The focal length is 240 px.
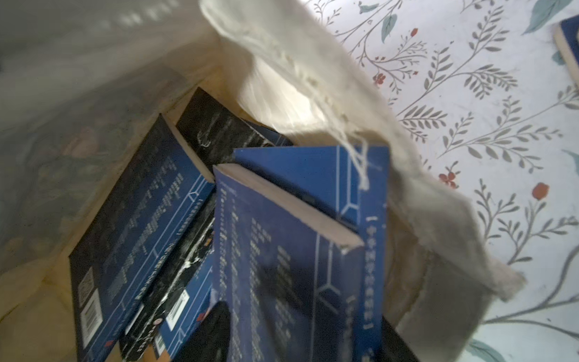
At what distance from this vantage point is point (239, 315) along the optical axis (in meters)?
0.112

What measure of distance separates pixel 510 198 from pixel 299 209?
0.150 meters

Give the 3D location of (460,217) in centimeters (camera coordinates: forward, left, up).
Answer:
(8.1, -6.0, -1.2)

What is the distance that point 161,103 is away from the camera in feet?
0.806

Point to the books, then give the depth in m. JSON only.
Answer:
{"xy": [134, 231], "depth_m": 0.209}

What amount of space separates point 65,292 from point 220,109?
246 mm

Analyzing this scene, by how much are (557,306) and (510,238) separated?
0.035 metres

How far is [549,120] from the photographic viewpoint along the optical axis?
14.5 centimetres

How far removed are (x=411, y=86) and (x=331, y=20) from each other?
0.512 ft

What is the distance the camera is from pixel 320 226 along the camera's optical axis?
0.230 feet

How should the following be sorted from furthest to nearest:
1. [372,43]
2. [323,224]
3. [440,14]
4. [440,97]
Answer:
[372,43], [440,14], [440,97], [323,224]

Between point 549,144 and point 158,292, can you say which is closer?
point 549,144

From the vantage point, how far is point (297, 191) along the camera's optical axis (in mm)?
91

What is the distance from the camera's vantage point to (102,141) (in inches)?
8.60

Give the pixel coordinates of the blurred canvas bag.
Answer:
[68, 67]

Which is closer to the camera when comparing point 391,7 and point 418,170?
point 418,170

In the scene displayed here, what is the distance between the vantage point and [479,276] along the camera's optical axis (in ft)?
0.290

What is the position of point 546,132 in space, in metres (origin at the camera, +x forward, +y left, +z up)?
(0.144, -0.161, 0.028)

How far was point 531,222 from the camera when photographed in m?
0.136
